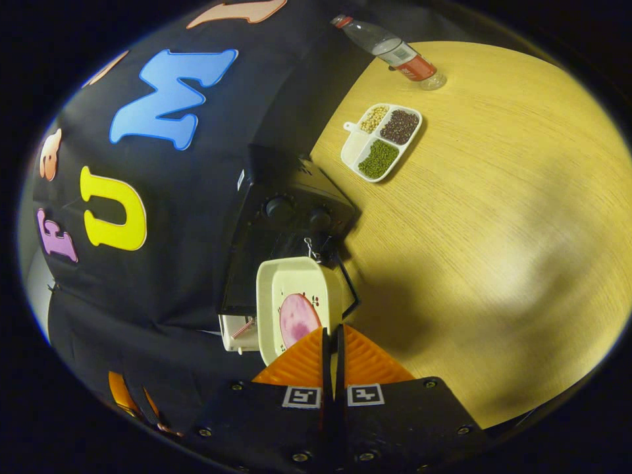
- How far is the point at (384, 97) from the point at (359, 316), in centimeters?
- 47.8 centimeters.
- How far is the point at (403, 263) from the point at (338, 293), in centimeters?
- 15.5 centimeters.
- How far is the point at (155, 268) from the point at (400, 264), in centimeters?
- 75.8 centimeters.
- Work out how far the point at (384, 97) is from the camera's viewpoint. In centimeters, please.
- 32.5 centimeters.
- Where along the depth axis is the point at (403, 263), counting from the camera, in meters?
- 0.264 meters.
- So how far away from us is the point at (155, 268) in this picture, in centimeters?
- 58.0 centimeters.
